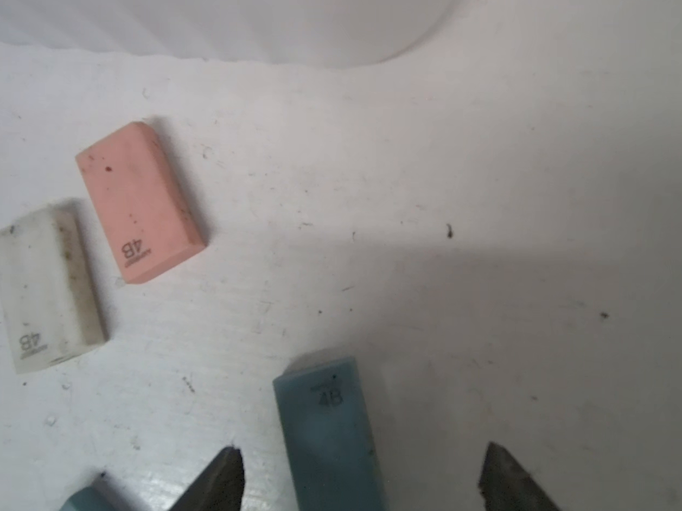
### Which direction, right or left, in the image should the blue eraser @ column 327, row 433 be carried to place it onto the pink eraser @ column 154, row 237?
(1) right
(2) left
2

### To tow the pink eraser @ column 154, row 237 closer to the centre of the photo, which side of it should the rope be tied to, right or left?
(1) right
(2) left
1

### Cutting away the image from the top down, is the pink eraser @ column 154, row 237 gone before the blue eraser @ column 327, row 433?
(1) no
(2) yes
2

